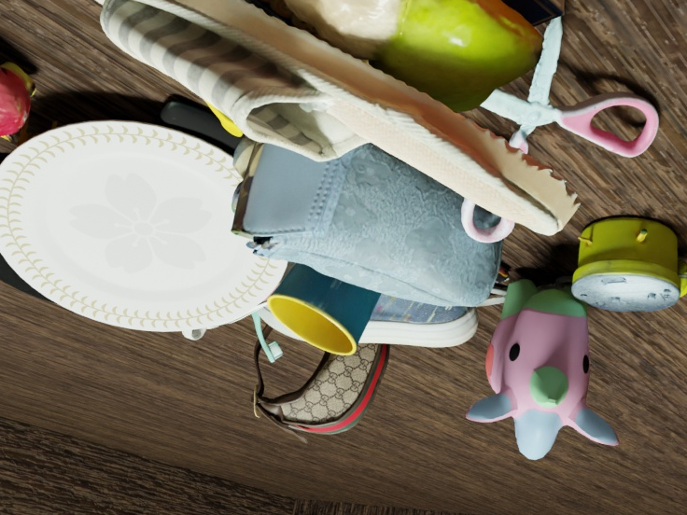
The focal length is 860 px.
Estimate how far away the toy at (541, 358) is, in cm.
77.2
